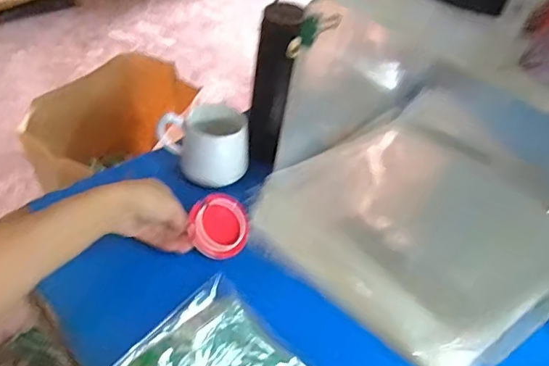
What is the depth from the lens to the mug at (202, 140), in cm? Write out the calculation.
Edges: (155, 134), (248, 134)
Physical size across the line of sight: about 13.0 cm
Size in the image = 248 - 155 = 93 px
Focal length: about 470 px
Distance from the camera = focal length * physical size / size in the image = 470 * 13.0 / 93 = 65.7 cm
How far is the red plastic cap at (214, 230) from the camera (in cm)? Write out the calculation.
Edges: (218, 193), (218, 260)
Physical size across the line of sight: about 8.6 cm
Size in the image = 260 - 193 = 67 px
Distance from the camera = focal length * physical size / size in the image = 470 * 8.6 / 67 = 60.3 cm
